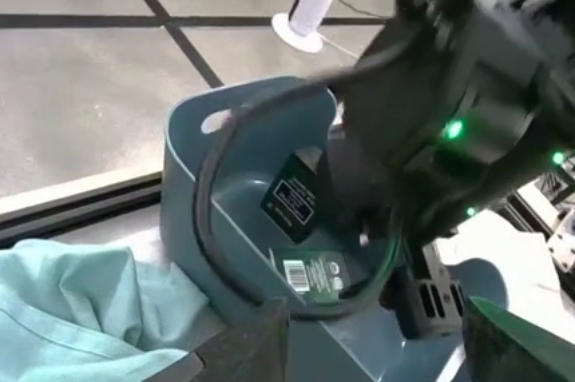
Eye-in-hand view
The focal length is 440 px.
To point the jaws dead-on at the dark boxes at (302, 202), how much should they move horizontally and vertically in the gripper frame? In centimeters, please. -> left by 4.7, down by 4.7
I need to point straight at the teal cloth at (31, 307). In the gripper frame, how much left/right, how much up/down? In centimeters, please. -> left by 19.2, down by 6.5
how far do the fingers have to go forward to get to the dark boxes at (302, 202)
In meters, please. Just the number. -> 0.298
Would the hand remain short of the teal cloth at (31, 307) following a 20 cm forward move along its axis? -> No
